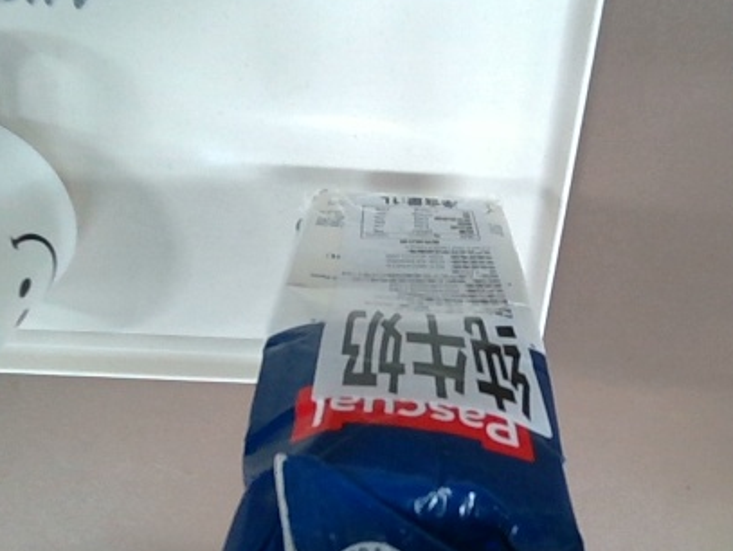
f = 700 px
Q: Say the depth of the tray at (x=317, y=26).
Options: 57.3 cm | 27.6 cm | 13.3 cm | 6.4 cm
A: 27.6 cm
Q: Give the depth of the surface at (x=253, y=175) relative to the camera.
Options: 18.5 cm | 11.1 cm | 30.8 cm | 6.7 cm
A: 30.8 cm
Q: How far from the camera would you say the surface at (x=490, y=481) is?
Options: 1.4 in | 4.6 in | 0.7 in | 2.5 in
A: 4.6 in
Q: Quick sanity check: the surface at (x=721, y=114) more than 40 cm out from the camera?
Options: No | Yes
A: No
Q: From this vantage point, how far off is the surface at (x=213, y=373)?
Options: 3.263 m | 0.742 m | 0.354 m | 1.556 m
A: 0.354 m
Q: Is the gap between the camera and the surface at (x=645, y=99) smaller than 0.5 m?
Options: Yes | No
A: Yes
